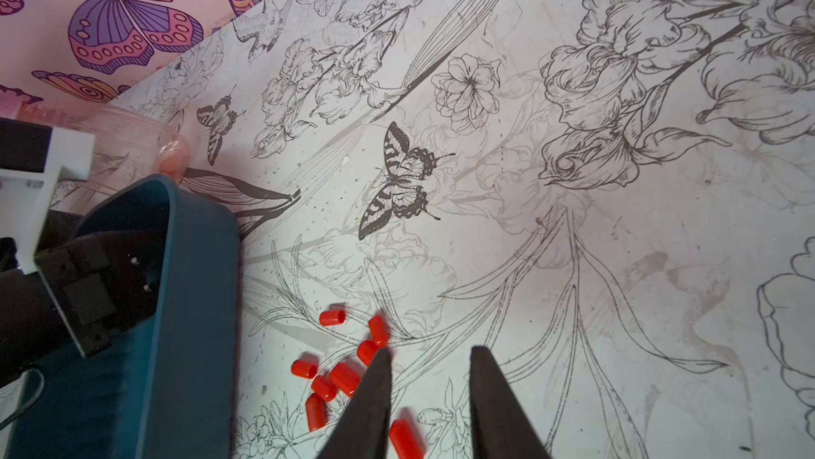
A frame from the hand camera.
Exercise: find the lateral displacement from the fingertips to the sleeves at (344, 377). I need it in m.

0.057 m left.

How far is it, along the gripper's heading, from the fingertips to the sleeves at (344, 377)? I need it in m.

0.065 m.

